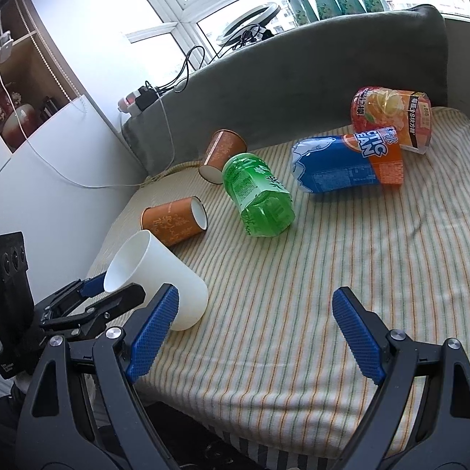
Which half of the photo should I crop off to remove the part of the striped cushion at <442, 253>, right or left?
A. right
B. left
A
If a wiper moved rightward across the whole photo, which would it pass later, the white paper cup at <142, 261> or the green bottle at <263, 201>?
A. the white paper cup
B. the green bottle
B
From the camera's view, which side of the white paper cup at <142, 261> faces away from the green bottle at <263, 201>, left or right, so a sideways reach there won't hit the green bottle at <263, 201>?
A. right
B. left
B
